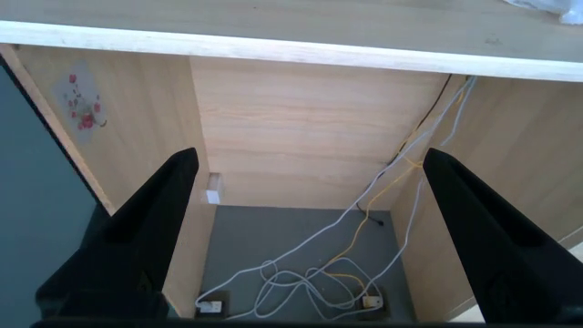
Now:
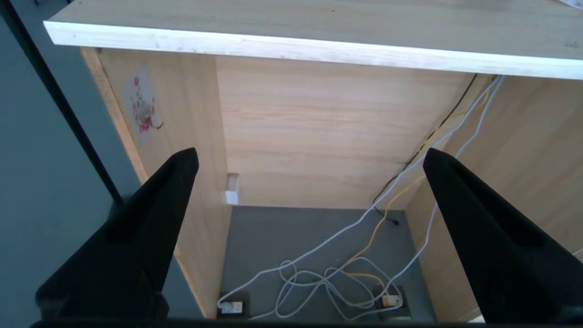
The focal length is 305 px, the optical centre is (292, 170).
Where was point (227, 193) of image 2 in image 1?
[208, 193]
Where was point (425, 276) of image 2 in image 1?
[407, 277]
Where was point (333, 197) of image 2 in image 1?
[317, 197]
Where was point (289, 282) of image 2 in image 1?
[269, 282]
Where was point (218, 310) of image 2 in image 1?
[196, 309]
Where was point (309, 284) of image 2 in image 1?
[289, 284]
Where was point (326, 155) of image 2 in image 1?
[306, 155]
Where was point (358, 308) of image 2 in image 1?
[338, 309]
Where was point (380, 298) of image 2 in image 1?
[360, 299]
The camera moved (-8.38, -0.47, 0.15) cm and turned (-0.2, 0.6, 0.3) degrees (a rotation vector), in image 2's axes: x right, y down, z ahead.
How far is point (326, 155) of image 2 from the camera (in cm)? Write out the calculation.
Match in image 1: (306, 155)
Lens distortion: small
With the camera's turn undone = (306, 155) rotated by (0.2, -0.6, -0.3) degrees = (303, 154)
Disparity in x = 303 - 326 = -23 px
Pixels from centre = 303 - 292 = 11 px
Depth = (focal length · move right - pixels from centre · move ahead) / disparity = (305 · (-8.38) - 11 · 0.15) / (-23) = (-2555.9 - 1.65) / (-23) = -2557.55 / (-23) = 111.2 cm
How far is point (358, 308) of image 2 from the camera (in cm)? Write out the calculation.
Match in image 1: (338, 309)
Lens distortion: small
With the camera's turn undone = (338, 309) rotated by (0.2, -0.6, -0.3) degrees = (335, 307)
Disparity in x = 335 - 358 = -23 px
Pixels from centre = 335 - 292 = 43 px
Depth = (focal length · move right - pixels from centre · move ahead) / disparity = (305 · (-8.38) - 43 · 0.15) / (-23) = (-2555.9 - 6.45) / (-23) = -2562.35 / (-23) = 111.4 cm
